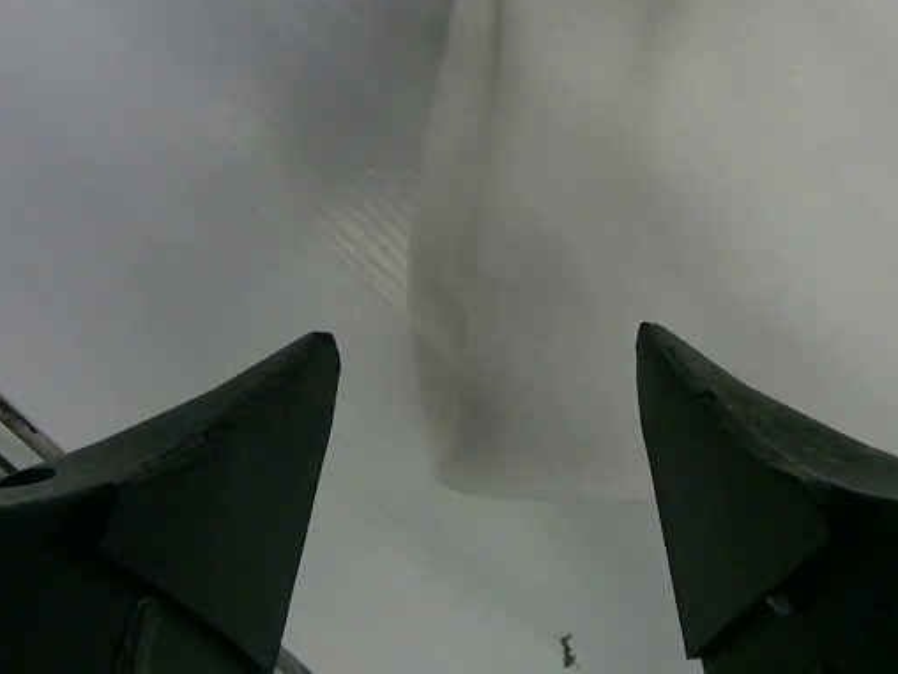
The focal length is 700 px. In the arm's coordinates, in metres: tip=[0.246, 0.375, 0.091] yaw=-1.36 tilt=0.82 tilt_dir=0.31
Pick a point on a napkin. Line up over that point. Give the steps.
Napkin: at (718, 144)
Going straight down, the gripper lands at: (515, 304)
Error right in the image ≈ 0.059 m
Error up in the image ≈ 0.048 m
Image right, in the arm's axes = (cos(yaw), sin(yaw)) = (cos(-1.36), sin(-1.36)) = (0.209, -0.978)
Image up, in the arm's axes = (-sin(yaw), cos(yaw)) = (0.978, 0.209)
Move = error right · image right + error up · image up = 0.059 · (0.209, -0.978) + 0.048 · (0.978, 0.209) = (0.059, -0.048) m
Target = tip + move = (0.246, 0.375) + (0.059, -0.048) = (0.305, 0.327) m
Distance to move = √(0.059² + (-0.048)²) = 0.076 m
Lined up before moving (within 0.02 m)? 0.076 ≥ 0.02, so no
